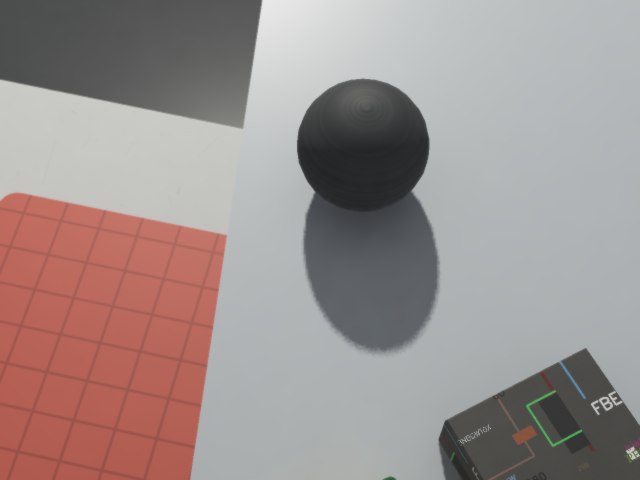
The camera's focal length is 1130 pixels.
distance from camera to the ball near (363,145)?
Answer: 53.5 cm
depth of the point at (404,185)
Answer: 55.1 cm
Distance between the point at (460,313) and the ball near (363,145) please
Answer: 9.9 cm
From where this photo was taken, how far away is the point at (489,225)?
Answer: 58.6 cm
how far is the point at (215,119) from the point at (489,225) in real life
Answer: 122.8 cm
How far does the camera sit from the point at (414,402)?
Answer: 53.8 cm
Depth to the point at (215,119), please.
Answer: 177.4 cm
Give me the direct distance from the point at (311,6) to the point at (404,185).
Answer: 15.6 cm
